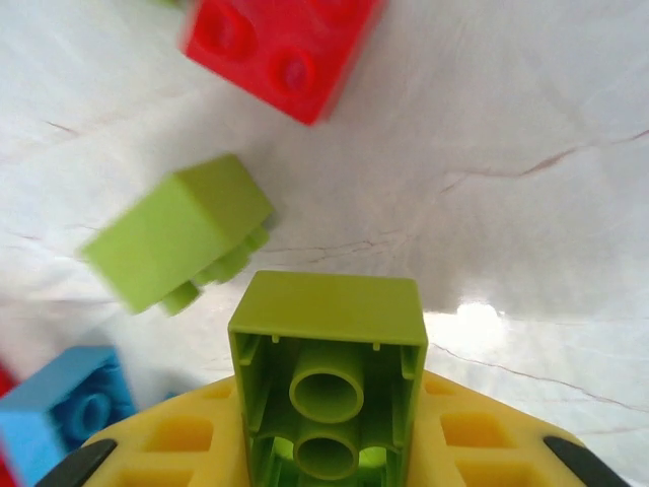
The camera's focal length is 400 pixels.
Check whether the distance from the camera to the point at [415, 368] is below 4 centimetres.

Nope

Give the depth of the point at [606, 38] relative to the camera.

8.4 centimetres

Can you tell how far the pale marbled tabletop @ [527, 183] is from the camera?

9.6 centimetres

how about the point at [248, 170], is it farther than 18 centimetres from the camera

Nope

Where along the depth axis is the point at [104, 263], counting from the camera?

8.7 centimetres

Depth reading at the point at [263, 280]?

8.0 centimetres

